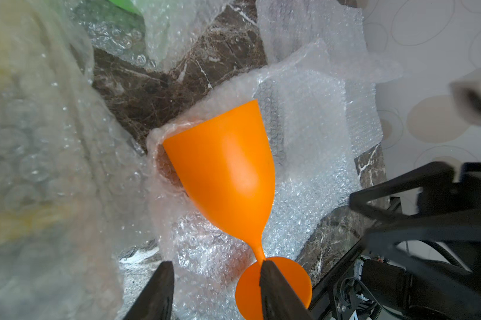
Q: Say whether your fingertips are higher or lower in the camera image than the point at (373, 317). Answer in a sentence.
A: In the camera image, the fingertips appear higher than the point at (373, 317).
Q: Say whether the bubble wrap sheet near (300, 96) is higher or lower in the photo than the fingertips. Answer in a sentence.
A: In the photo, the bubble wrap sheet near (300, 96) appears higher than the fingertips.
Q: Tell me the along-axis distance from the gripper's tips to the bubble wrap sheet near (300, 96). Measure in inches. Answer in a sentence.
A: For the fingertips to be even with the bubble wrap sheet near (300, 96), the arm must advance 10.3 inches.
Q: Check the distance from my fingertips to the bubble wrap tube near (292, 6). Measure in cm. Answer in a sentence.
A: The bubble wrap tube near (292, 6) is located 39.1 centimeters from the end effector's fingertips.
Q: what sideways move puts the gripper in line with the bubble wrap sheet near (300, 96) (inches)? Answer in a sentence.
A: To line the gripper up with the bubble wrap sheet near (300, 96), it needs to move 5.3 inches right.
